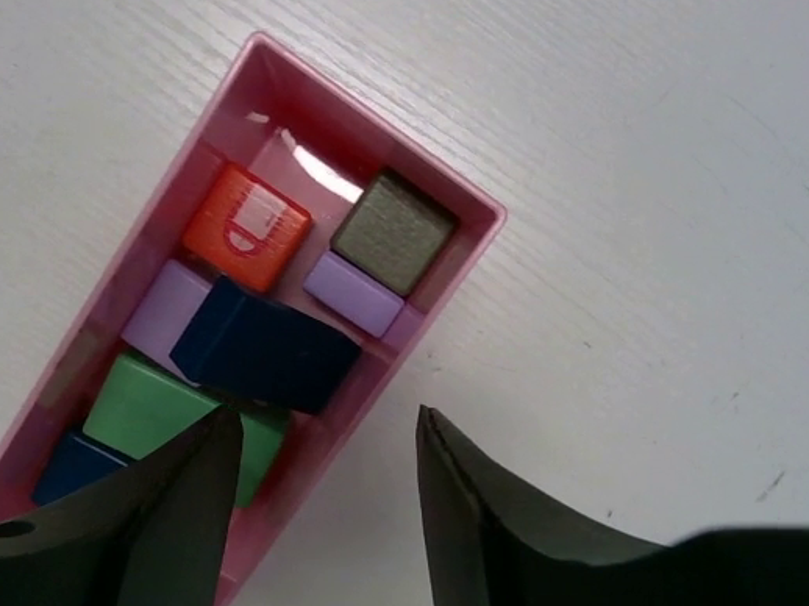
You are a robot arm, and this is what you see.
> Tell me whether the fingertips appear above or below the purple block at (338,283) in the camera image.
Below
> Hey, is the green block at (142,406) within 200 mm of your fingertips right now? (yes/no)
Yes
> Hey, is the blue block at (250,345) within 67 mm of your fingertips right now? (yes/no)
Yes
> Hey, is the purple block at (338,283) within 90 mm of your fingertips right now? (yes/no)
Yes
